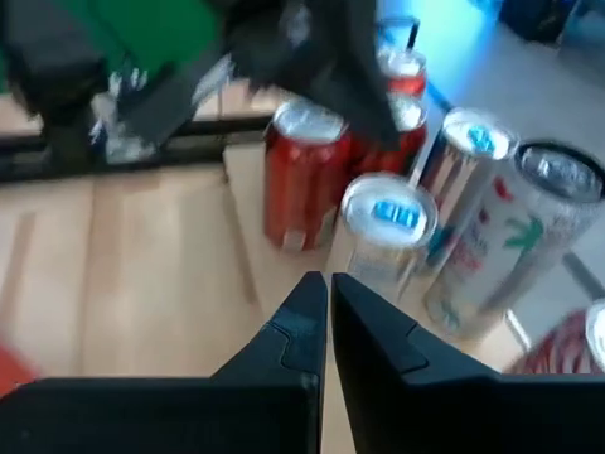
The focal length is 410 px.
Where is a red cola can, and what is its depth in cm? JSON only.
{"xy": [402, 63], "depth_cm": 36.6}
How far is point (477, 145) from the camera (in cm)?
27.2
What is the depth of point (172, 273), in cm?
39.4
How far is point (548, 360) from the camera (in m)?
0.207
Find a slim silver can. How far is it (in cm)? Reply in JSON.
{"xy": [550, 191], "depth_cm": 21.4}
